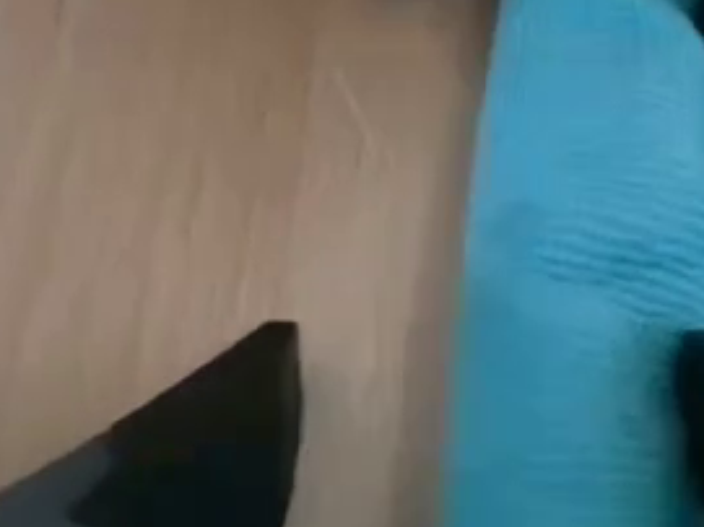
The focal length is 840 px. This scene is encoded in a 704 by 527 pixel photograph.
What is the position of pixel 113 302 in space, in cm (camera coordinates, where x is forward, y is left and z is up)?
(10.3, 2.8, -0.5)

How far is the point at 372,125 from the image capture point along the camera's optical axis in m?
0.12

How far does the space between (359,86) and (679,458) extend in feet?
0.22

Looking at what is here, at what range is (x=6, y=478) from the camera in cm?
9.4

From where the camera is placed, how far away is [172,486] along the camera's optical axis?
73 millimetres

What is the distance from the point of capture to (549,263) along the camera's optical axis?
110mm

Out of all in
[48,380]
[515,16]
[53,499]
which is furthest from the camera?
[515,16]

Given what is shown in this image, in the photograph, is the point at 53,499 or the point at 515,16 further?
the point at 515,16

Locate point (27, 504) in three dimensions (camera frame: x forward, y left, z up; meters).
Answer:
(0.065, 0.024, -0.018)

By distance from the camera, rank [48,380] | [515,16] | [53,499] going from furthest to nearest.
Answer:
[515,16]
[48,380]
[53,499]

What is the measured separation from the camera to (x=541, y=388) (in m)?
0.10

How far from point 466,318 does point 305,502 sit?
0.03 m

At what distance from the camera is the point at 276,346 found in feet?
0.32

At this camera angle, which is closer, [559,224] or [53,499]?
[53,499]

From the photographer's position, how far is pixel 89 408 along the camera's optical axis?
0.10 meters

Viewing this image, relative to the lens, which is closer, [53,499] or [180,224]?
[53,499]

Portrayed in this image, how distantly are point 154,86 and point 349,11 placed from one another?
3.1 cm

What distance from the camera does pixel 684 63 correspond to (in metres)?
0.12

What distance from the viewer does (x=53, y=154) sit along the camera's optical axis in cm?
10.6

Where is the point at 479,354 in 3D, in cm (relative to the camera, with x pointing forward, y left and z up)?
(10.6, -1.6, -1.1)

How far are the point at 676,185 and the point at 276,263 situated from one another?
0.183 ft

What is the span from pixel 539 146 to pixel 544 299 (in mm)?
22
